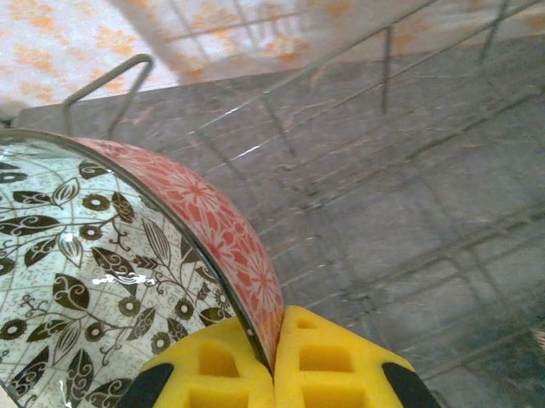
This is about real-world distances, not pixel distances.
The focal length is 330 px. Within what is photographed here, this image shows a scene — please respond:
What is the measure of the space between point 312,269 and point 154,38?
351mm

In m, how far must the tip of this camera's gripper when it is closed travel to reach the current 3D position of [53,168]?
0.082

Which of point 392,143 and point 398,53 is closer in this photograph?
point 392,143

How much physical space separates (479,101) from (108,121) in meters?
0.525

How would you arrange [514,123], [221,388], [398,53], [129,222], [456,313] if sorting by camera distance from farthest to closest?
[398,53]
[514,123]
[456,313]
[129,222]
[221,388]

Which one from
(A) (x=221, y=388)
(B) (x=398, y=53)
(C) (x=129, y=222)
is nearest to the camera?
(A) (x=221, y=388)

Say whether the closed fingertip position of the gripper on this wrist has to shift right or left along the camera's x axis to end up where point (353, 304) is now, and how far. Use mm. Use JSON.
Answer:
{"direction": "right", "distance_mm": 82}

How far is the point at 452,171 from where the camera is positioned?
0.364m

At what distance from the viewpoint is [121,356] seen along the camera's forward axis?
0.133 m

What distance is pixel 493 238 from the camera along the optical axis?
334mm

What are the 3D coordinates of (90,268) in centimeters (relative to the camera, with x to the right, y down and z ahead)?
(-7.3, 2.7, 13.1)

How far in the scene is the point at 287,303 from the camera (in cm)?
37.0

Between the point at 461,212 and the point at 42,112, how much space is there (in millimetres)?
675

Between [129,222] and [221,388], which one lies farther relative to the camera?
[129,222]

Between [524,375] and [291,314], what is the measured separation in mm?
327

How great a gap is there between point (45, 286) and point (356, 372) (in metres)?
0.121

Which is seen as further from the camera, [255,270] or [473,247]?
[473,247]

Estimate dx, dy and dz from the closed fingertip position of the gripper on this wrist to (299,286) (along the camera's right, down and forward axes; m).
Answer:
(0.026, 0.060, 0.279)

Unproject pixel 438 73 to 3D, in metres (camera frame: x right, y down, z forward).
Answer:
(0.197, -0.156, 0.402)

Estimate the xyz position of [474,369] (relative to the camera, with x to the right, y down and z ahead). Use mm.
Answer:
(184, 156, 306)

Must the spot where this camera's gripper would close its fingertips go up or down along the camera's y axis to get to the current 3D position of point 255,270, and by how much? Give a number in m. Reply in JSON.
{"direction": "up", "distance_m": 0.019}

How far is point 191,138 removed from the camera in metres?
0.476

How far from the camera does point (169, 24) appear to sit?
403 mm

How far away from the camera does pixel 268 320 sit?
0.236 ft

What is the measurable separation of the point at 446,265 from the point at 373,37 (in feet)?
0.921

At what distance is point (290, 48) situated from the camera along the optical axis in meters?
0.428

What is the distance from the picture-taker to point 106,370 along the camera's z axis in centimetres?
13.1
